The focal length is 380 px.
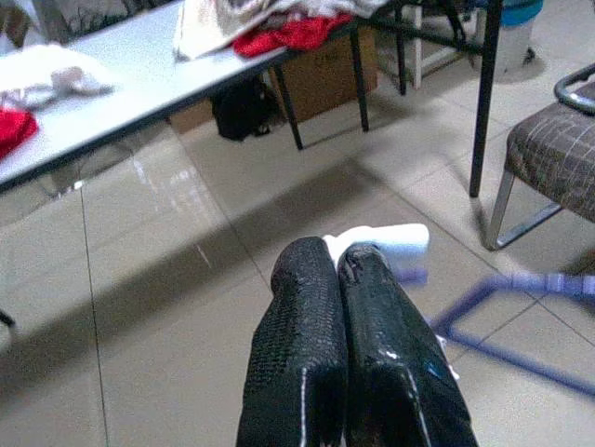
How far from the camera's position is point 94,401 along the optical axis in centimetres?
102.8

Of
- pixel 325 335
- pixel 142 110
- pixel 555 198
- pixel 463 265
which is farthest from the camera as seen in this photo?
pixel 463 265

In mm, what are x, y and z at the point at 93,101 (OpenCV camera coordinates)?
(-364, -214, 670)

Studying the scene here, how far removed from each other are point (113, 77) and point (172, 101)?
0.732ft

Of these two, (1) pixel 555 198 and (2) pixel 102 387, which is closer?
(1) pixel 555 198

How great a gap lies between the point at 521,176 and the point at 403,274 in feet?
2.853

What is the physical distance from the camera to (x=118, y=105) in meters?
0.627

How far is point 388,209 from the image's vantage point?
1249mm

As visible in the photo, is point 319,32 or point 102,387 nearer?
point 319,32

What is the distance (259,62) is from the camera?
2.042 ft

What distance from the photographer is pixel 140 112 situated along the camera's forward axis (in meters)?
0.587

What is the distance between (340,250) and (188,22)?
0.807 metres

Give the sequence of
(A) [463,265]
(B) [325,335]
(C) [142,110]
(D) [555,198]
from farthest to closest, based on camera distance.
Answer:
(A) [463,265], (D) [555,198], (C) [142,110], (B) [325,335]

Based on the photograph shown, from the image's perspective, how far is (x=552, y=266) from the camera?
38.64 inches

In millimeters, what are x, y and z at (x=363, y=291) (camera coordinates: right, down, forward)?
(12, 13, 72)

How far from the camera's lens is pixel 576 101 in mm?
791

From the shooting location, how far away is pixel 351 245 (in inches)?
3.59

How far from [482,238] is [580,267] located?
0.783 ft

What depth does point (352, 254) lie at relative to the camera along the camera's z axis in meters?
0.085

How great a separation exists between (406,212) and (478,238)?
22.8 cm

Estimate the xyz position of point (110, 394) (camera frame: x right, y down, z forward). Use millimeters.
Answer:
(-514, 466, 1030)

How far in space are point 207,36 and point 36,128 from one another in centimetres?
33.7
